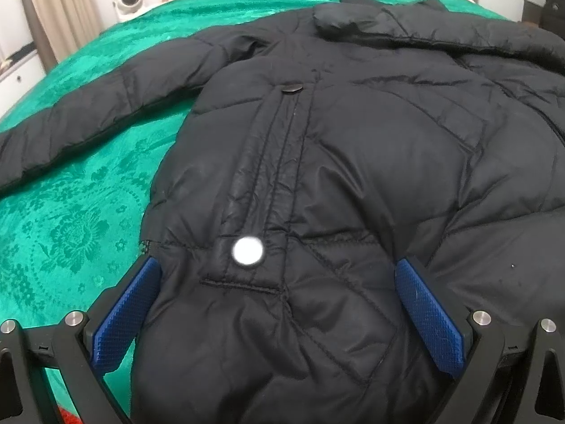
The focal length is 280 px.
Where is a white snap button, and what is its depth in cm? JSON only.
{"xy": [247, 251], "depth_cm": 10.7}
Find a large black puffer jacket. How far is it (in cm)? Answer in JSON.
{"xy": [347, 161], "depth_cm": 12.2}
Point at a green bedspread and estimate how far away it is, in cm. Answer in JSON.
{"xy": [46, 232], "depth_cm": 15.4}
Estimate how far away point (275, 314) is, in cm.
9.3
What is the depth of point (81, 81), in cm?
39.3
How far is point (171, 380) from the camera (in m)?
0.071
